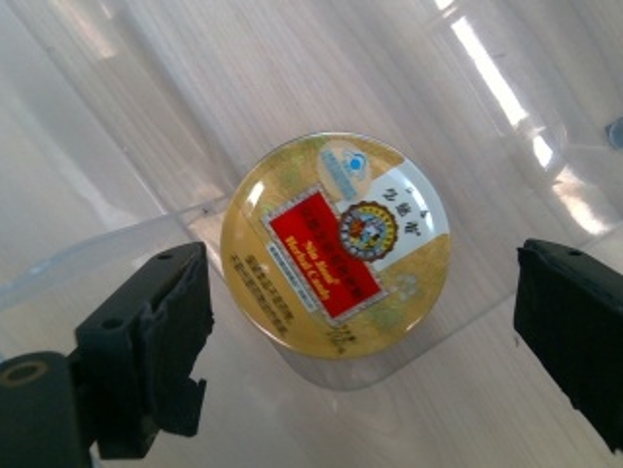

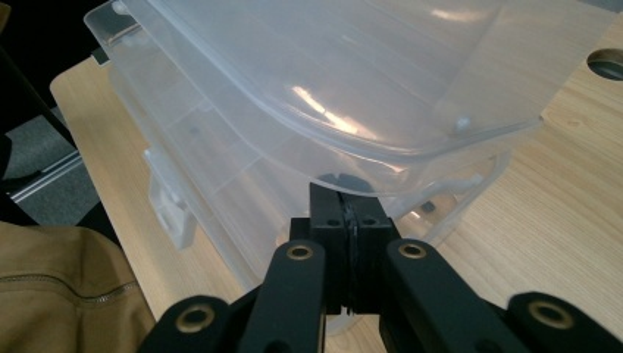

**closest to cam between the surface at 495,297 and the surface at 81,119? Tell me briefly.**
That would be the surface at 495,297.

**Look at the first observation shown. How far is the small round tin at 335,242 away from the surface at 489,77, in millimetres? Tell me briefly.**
It comes to 79 millimetres.

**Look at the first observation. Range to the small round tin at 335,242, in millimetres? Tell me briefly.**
Estimated at 122 millimetres.

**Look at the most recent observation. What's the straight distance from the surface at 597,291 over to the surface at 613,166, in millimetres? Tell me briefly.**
I get 118 millimetres.

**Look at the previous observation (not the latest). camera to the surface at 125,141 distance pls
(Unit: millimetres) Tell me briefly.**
I'd estimate 149 millimetres.

